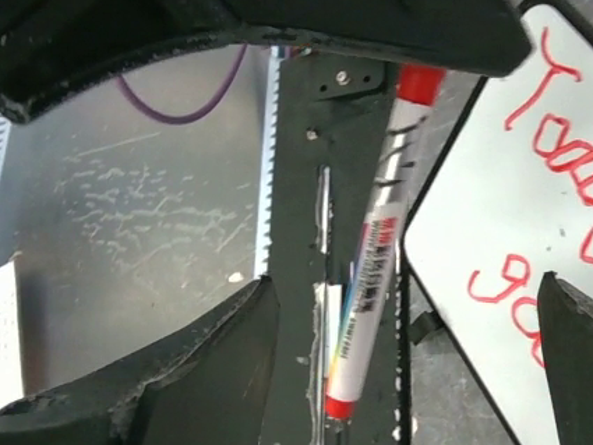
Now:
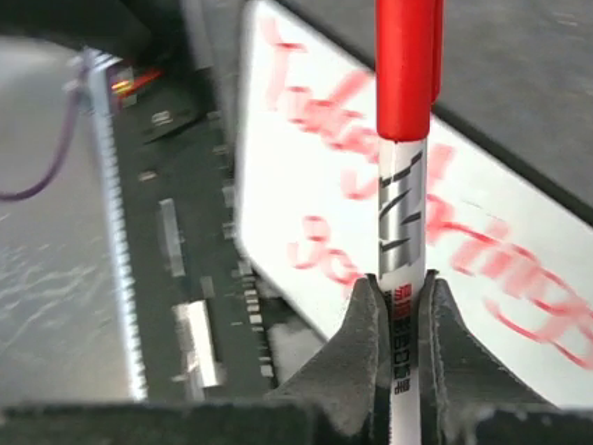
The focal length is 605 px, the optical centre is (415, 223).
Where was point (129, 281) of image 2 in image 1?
[267, 240]
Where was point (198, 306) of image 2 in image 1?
[336, 290]
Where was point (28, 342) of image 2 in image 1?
[152, 271]
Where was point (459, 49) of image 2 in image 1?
out of view
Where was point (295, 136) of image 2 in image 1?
[529, 167]
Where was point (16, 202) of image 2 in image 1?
[169, 125]
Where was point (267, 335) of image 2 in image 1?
[407, 347]
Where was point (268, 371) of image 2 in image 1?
[397, 384]
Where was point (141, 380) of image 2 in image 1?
hidden
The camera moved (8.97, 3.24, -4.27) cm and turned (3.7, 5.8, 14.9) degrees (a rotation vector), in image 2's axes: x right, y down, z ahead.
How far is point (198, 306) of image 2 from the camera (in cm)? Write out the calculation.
Match in image 1: (336, 290)
Lens distortion: small
Without the rotation = (336, 290) rotated by (-3.7, -5.8, -14.9) degrees = (298, 358)
Disparity in x = 298 - 198 = 100 px
Pixels from centre = 298 - 415 = -117 px
Depth = (focal length * move right - pixels from centre * move ahead) / disparity = (605 * 8.97 - (-117) * (-4.27)) / 100 = (5426.85 - 499.59) / 100 = 4927.26 / 100 = 49.3 cm
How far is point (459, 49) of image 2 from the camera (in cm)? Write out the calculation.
Match in image 1: out of view, so can't triangulate
Estimated depth ≈ 46.3 cm
